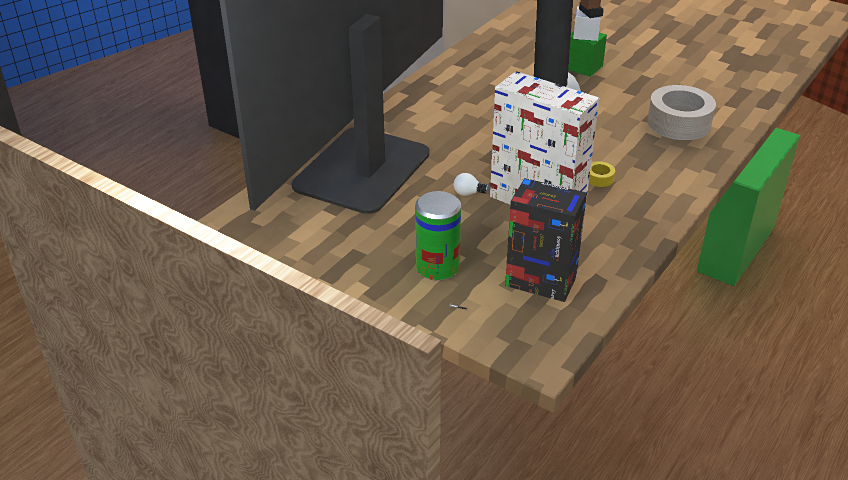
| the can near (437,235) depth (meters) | 1.36 |
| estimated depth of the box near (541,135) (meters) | 1.45 |
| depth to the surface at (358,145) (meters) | 1.58 |
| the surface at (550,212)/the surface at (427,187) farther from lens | surface at (427,187) |
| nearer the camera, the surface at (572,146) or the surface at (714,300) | surface at (572,146) |
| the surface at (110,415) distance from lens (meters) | 1.35 |
